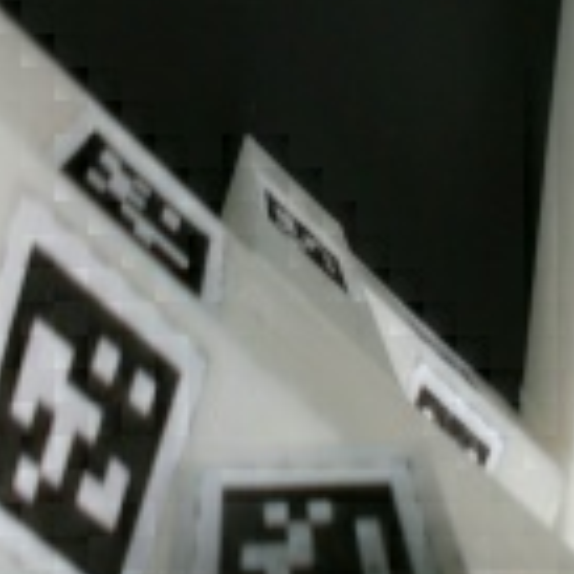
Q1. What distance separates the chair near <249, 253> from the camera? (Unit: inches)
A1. 4.2

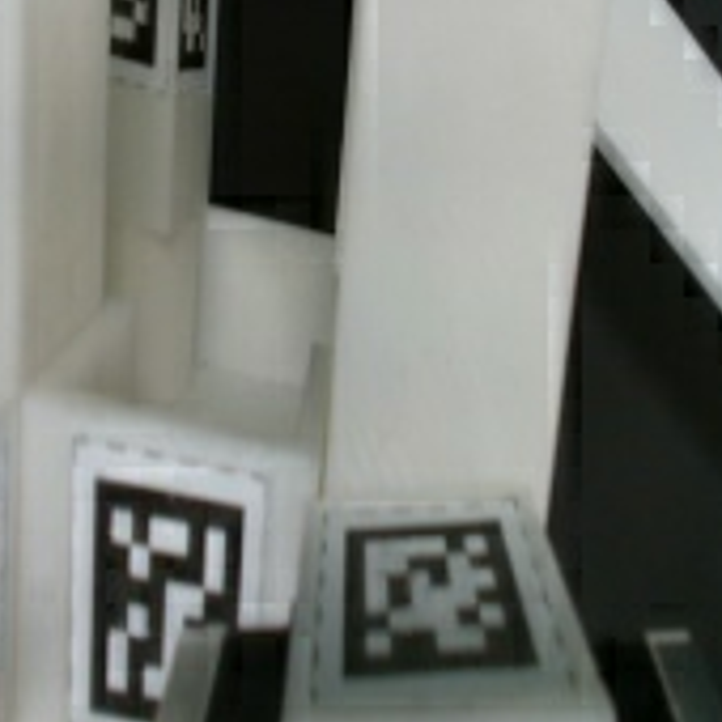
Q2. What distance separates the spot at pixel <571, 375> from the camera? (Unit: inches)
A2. 7.5

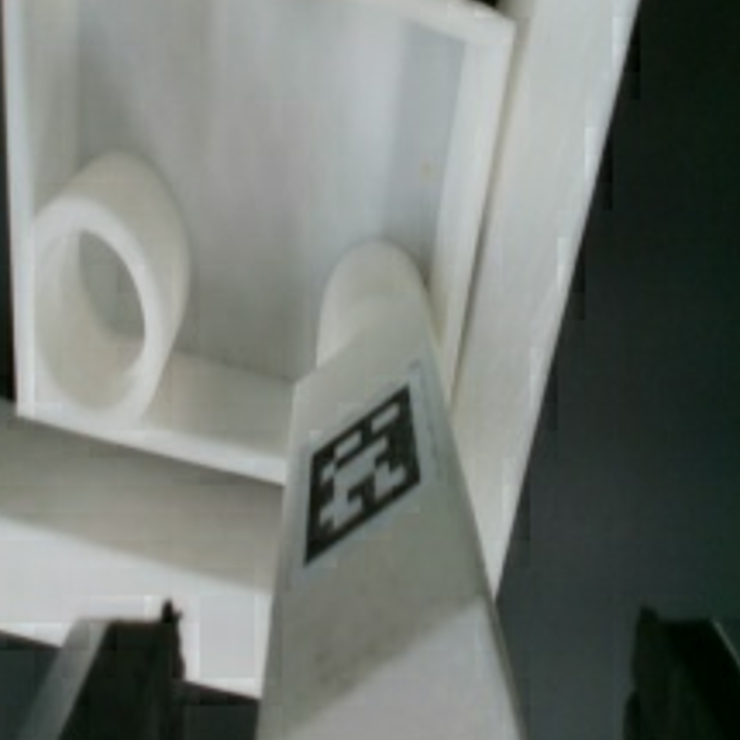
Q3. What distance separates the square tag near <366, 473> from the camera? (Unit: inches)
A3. 3.7

